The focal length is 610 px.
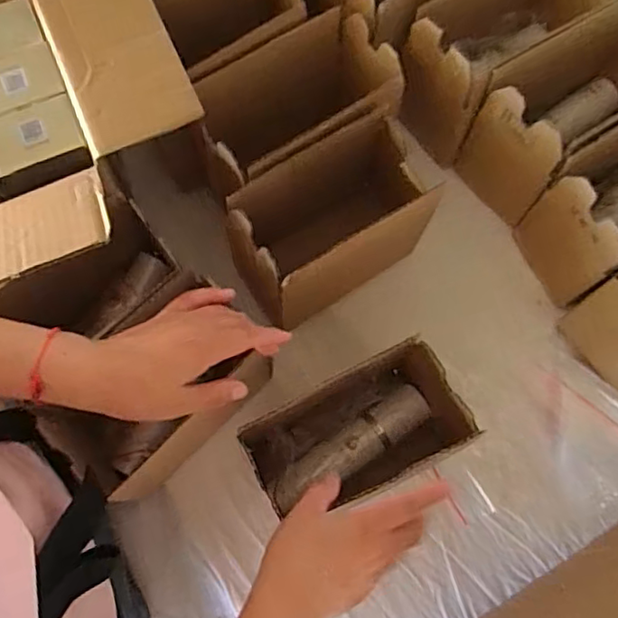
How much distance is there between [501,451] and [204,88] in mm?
467

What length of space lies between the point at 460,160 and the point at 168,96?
0.342 meters

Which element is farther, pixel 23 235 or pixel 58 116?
pixel 58 116

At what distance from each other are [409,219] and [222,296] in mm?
186

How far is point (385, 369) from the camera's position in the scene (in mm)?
590

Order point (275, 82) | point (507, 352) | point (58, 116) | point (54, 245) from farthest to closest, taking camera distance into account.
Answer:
point (507, 352)
point (275, 82)
point (58, 116)
point (54, 245)

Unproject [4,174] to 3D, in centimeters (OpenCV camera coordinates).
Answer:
(-25.6, -11.2, 50.0)

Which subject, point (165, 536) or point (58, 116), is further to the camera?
point (165, 536)

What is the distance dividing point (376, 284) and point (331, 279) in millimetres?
133

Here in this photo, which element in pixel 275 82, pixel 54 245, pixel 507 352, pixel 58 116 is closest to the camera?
pixel 54 245

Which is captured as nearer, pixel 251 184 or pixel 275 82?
pixel 251 184

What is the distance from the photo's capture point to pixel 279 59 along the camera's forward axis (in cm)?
59.8

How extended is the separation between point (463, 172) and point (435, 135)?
52 millimetres

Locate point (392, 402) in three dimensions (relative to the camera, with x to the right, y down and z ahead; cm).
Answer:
(8.2, 9.3, 61.1)

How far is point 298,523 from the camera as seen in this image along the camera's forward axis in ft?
1.357

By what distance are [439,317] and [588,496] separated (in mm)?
234

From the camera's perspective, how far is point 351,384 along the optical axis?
1.920 ft

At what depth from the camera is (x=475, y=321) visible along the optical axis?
693 mm

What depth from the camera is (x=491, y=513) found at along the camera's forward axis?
62.1 cm

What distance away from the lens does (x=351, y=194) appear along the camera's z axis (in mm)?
720

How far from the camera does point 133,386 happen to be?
401 millimetres

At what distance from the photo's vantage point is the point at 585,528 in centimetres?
60.8

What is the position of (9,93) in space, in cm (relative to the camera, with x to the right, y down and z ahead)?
(-26.0, -18.7, 51.9)
